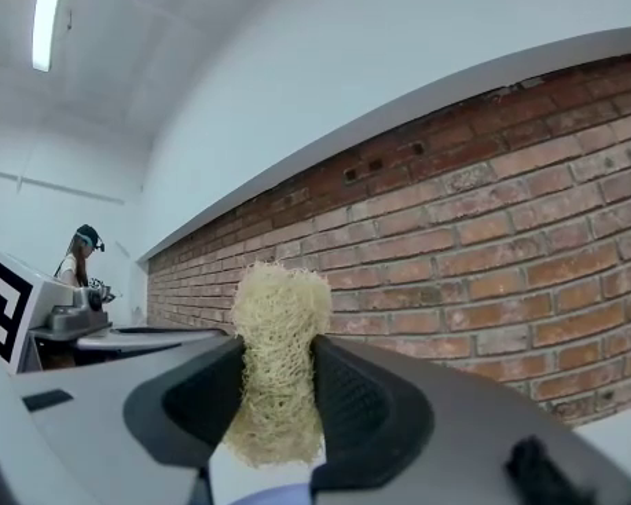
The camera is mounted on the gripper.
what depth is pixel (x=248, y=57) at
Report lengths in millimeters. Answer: Approx. 811 mm
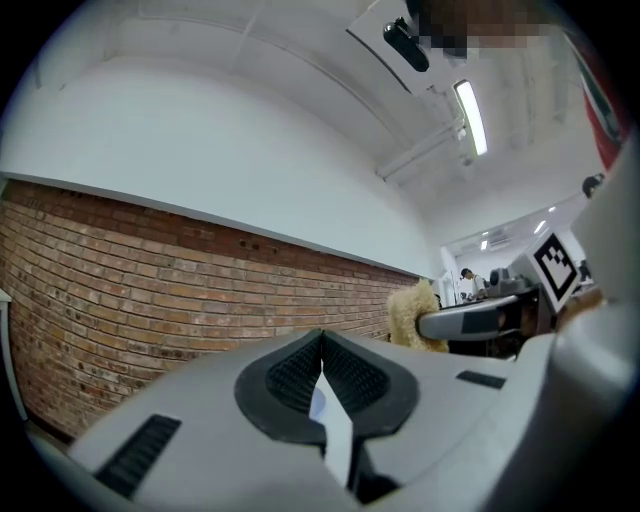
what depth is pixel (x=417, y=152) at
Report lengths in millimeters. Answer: Approx. 1687 mm
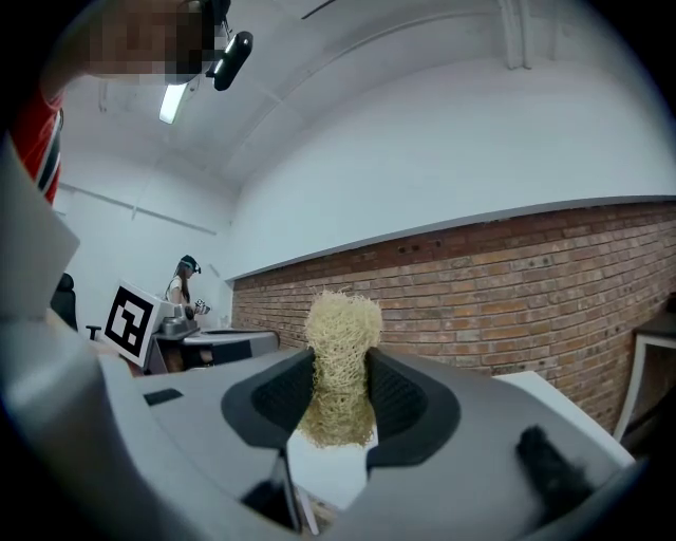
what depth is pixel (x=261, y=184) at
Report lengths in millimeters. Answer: Approx. 1902 mm
